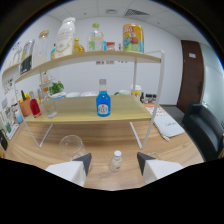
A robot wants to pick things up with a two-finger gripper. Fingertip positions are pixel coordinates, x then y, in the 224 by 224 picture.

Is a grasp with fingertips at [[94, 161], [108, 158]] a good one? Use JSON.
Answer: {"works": false, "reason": "misses"}

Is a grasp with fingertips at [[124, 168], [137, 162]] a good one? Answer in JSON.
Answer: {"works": false, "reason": "misses"}

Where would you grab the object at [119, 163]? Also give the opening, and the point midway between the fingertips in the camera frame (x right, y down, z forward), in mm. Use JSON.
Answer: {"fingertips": [[109, 161], [123, 156]], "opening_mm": 40, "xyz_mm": [13, 129, 220]}

